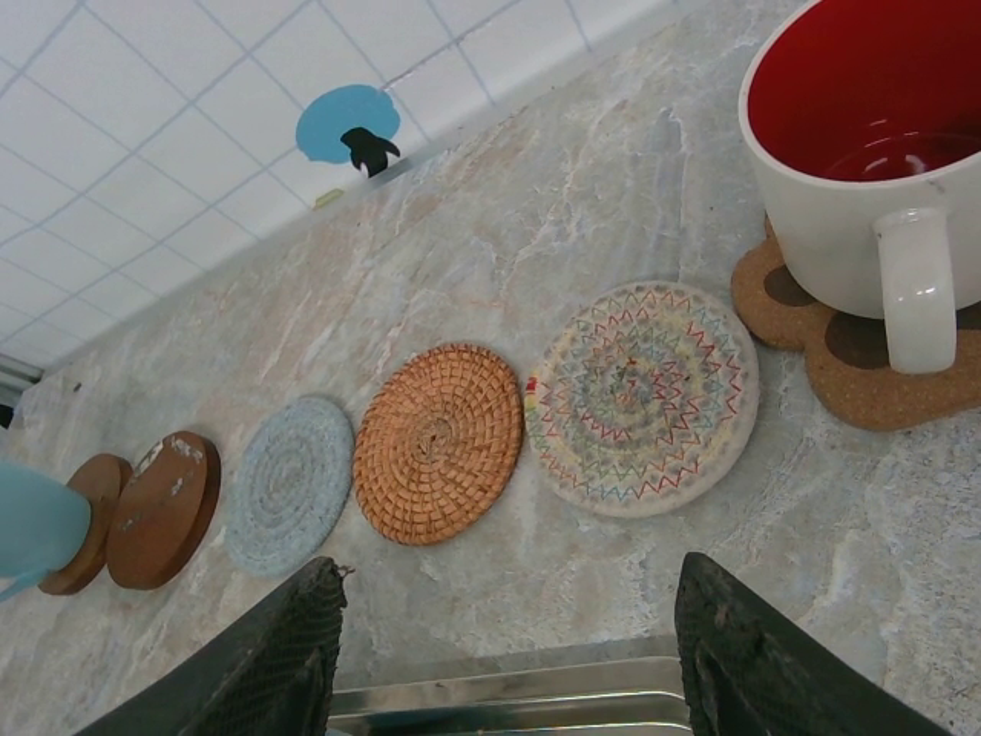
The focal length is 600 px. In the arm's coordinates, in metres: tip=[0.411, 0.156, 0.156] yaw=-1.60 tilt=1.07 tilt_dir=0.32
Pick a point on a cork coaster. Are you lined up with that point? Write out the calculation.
Cork coaster: pixel (874, 376)
Spot straight below the gripper: (737, 653)
Offset right in the image ≈ 0.064 m
Offset up in the image ≈ 0.085 m
Image right, in the arm's axes = (cos(yaw), sin(yaw)) = (cos(-1.60), sin(-1.60)) = (-0.029, -1.000)
Image up, in the arm's axes = (-sin(yaw), cos(yaw)) = (1.000, -0.029)
Move = offset right * image right + offset up * image up = 0.064 * (-0.029, -1.000) + 0.085 * (1.000, -0.029) = (0.083, -0.066) m
Goal = tip + move = (0.411, 0.156) + (0.083, -0.066) = (0.494, 0.090) m
Length of the move = sqrt(0.083^2 + (-0.066)^2) = 0.106 m
Lined up (within 0.02 m)? 0.106 >= 0.02, so no
